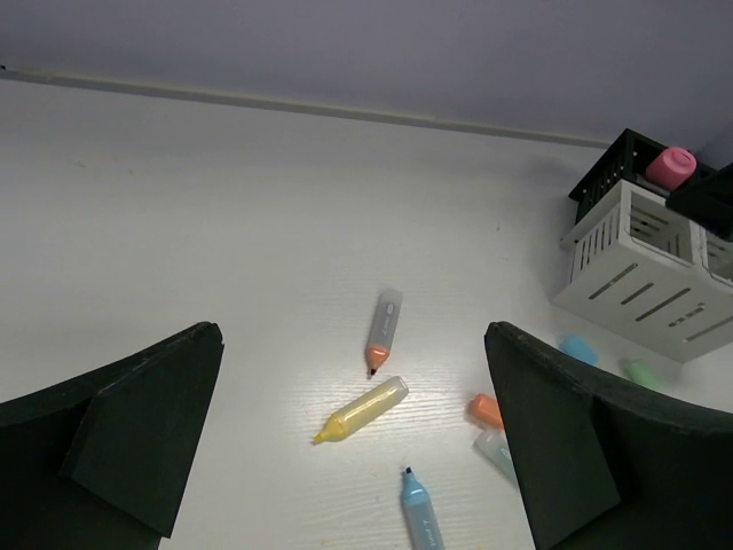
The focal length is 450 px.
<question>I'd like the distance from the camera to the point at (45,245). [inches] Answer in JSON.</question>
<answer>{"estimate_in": 17.1}</answer>
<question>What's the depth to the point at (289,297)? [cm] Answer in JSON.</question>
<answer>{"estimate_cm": 47.3}</answer>
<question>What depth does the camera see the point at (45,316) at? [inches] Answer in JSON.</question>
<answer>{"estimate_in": 15.7}</answer>
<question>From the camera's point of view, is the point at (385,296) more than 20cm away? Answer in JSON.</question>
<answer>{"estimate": true}</answer>
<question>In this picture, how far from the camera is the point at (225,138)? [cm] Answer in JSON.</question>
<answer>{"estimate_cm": 57.0}</answer>
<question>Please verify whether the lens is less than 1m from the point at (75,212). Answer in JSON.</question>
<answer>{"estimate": true}</answer>
